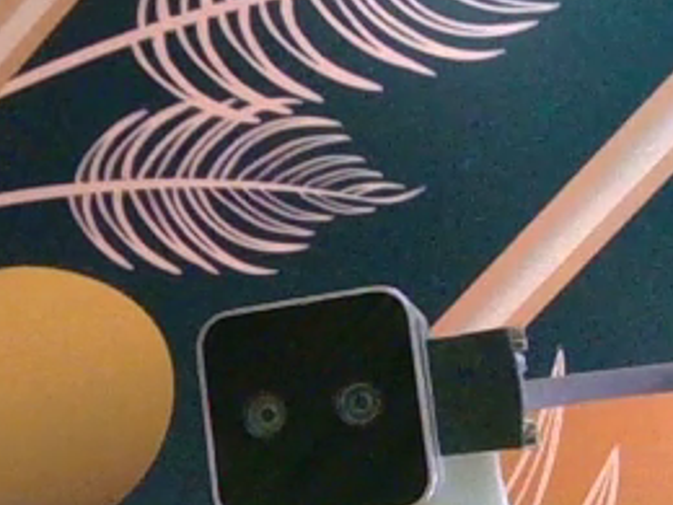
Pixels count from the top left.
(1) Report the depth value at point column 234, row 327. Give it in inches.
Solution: 8.0
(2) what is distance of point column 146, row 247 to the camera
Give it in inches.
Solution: 25.9
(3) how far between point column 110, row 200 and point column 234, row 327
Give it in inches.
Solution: 18.8
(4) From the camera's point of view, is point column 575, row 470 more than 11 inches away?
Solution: yes
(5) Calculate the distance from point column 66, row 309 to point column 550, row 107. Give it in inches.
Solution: 12.9
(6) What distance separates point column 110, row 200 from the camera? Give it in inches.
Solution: 26.0
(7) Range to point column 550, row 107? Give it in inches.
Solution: 26.5
